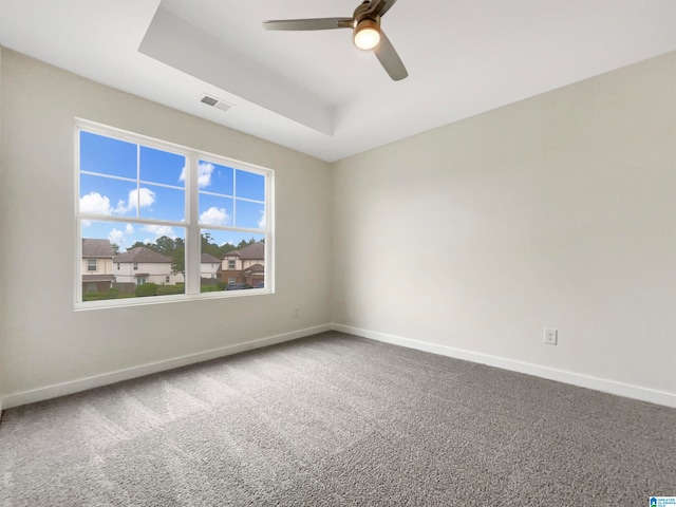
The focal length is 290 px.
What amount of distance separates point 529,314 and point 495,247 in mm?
697

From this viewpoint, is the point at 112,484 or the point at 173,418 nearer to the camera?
the point at 112,484

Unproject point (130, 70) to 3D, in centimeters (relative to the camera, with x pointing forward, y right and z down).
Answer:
(233, -165, -146)

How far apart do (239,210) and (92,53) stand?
182cm

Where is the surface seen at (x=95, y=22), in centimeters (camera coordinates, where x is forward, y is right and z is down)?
(190, -157, -150)

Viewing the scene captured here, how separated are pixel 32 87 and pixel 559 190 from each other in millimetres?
4365

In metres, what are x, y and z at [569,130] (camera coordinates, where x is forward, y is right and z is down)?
(2.57, 2.04, -1.08)

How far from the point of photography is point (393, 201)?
150 inches

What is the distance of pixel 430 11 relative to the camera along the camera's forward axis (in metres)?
2.14

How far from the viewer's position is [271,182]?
385 centimetres

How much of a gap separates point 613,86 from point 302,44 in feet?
8.47

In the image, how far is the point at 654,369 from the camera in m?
2.21

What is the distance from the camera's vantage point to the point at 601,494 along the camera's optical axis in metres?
1.34

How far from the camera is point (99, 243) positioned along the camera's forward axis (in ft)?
8.57

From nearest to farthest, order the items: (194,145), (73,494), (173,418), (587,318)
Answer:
(73,494) → (173,418) → (587,318) → (194,145)

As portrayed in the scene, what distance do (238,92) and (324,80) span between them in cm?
92

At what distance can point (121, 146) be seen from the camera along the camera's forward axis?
274 centimetres

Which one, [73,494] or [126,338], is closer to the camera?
[73,494]

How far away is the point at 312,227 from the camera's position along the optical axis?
4.27 m

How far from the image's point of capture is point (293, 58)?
2.70 meters

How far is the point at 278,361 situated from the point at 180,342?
1.00 metres

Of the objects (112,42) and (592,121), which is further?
(592,121)

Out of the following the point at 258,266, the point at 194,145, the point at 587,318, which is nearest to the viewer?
the point at 587,318
